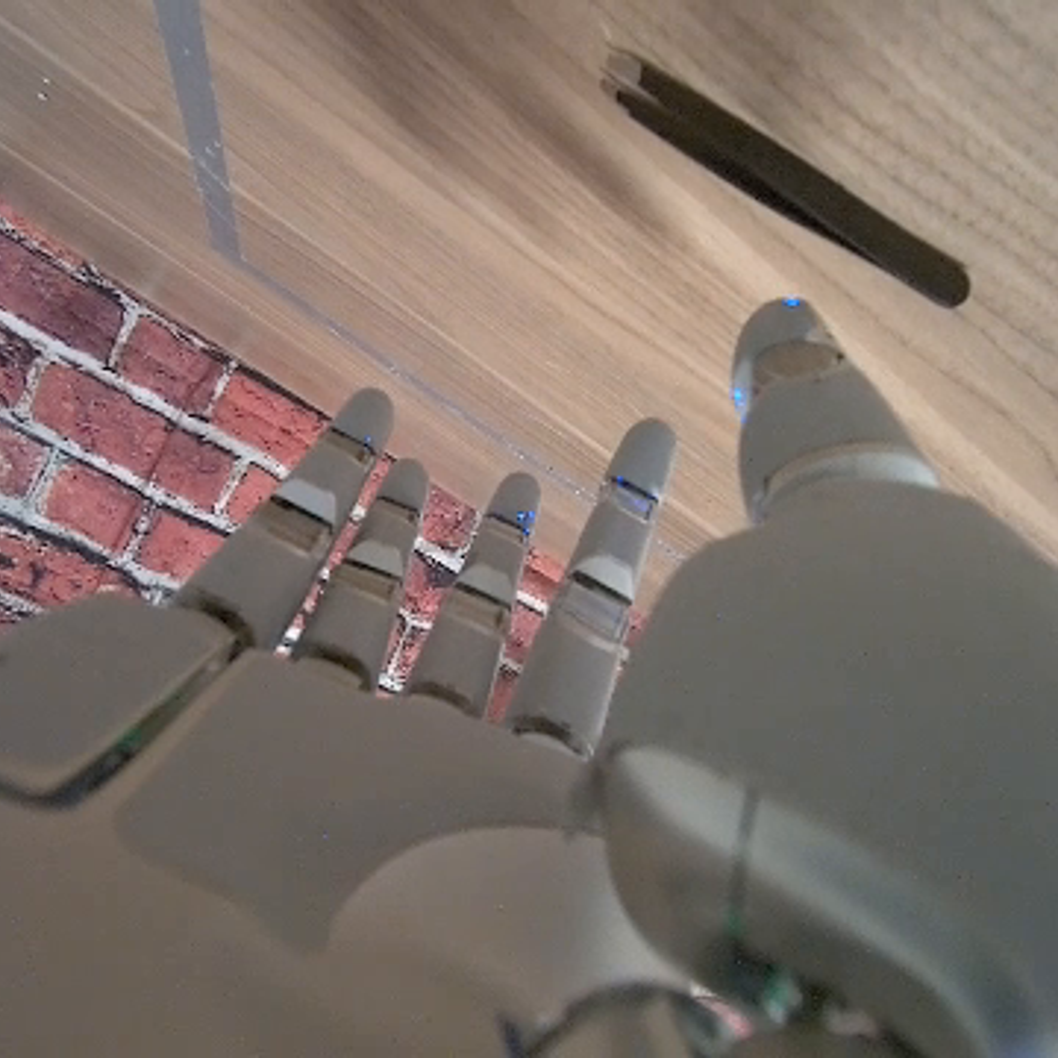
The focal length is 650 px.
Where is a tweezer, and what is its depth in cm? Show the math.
Pixel: (783, 180)
Edges: (606, 66), (966, 300)
Size in the image = √((966 - 606)² + (300 - 66)²) = 429 px
Real size ≈ 9.8 cm
Depth = focal length · real size / size in the image = 650 · 9.8 / 429 = 14.8 cm
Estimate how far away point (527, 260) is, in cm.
23.2
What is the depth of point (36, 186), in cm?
45.3
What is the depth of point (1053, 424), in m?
0.175
